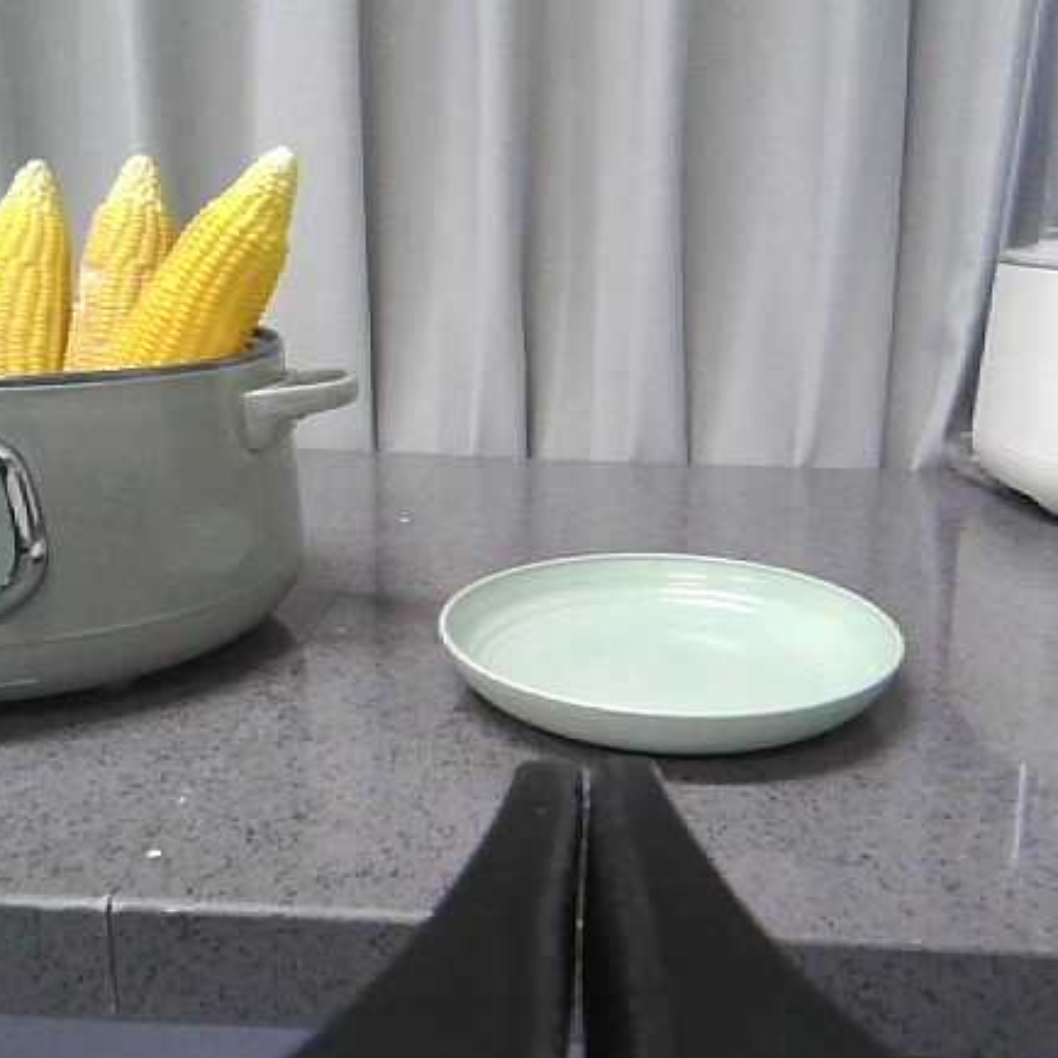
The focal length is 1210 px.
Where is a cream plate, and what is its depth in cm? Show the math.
Position in the image: (642, 652)
Edge pixels: (452, 653), (903, 653)
Apparent span = 903 - 452 = 451 px
Actual span ≈ 18.6 cm
Distance from the camera = focal length * actual span / apparent span = 1210 * 18.6 / 451 = 49.9 cm
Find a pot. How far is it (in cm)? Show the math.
Position in the image: (45, 535)
Edge pixels: (65, 373), (98, 683)
Apparent span = sqrt((98 - 65)^2 + (683 - 373)^2) = 312 px
Actual span ≈ 12.1 cm
Distance from the camera = focal length * actual span / apparent span = 1210 * 12.1 / 312 = 46.9 cm
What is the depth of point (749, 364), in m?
0.951
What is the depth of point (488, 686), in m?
0.463
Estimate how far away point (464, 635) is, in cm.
52.0
